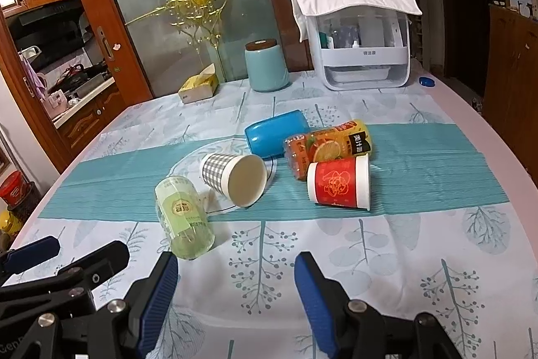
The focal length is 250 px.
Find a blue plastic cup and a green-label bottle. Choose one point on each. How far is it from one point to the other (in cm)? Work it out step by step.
Blue plastic cup: pixel (276, 132), depth: about 39.2 cm
Green-label bottle: pixel (184, 216), depth: about 29.3 cm
Gap across the image: about 17.5 cm
Depth gap = 39.2 - 29.3 = 9.9 cm
Straight-line distance = sqrt(gap across the image^2 + depth gap^2) = sqrt(17.5^2 + 9.9^2) = 20.1 cm
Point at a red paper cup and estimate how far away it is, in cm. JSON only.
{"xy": [338, 184], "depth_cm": 27.9}
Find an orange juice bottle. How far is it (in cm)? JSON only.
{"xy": [330, 148], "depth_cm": 33.2}
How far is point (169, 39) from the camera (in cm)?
76.1
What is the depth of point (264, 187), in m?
0.368
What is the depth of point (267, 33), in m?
0.715
